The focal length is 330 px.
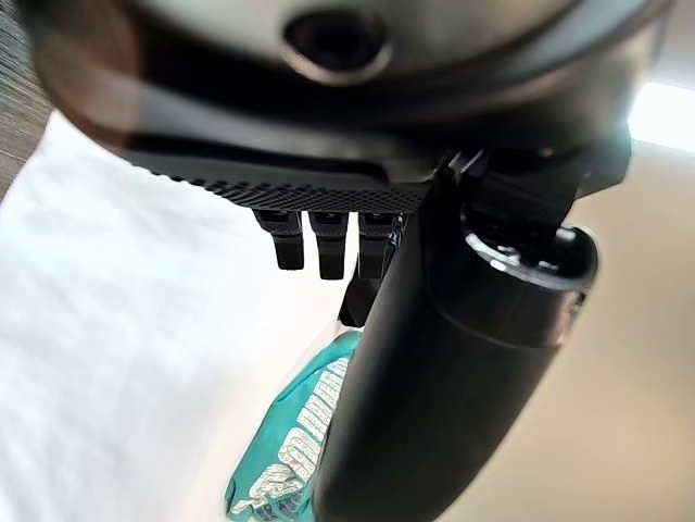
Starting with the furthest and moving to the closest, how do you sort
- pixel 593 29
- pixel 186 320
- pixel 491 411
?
pixel 186 320
pixel 491 411
pixel 593 29

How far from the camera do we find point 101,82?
1.75 inches

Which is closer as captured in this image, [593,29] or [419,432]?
[593,29]

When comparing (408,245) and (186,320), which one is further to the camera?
(186,320)

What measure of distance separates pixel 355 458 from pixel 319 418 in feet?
1.171

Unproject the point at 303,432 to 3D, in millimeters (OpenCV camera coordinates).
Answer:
(-69, 183, 382)

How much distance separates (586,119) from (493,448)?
61 mm

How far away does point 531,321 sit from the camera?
0.052 metres

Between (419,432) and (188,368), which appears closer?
(419,432)

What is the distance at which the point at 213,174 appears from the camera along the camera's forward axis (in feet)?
0.206

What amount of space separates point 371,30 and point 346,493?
0.089m

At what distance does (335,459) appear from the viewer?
0.256ft

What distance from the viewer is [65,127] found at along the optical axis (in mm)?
307

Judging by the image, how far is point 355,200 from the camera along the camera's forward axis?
0.085 meters

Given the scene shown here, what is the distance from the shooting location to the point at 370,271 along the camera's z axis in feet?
0.566

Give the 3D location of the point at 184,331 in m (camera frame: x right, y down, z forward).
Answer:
(-0.162, 0.052, 0.297)

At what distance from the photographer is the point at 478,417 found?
0.061 meters

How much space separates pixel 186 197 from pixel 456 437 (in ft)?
1.036

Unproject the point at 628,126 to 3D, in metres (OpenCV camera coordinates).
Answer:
(0.042, -0.023, 0.052)

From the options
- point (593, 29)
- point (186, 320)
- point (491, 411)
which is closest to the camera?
point (593, 29)

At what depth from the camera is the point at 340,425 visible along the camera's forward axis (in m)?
0.077

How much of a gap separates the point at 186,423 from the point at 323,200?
305mm
